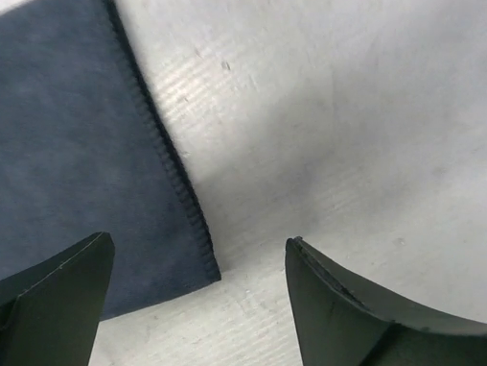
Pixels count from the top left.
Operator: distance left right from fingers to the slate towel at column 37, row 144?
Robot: 9.4 centimeters left
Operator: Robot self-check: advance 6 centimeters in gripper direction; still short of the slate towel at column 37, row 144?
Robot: yes
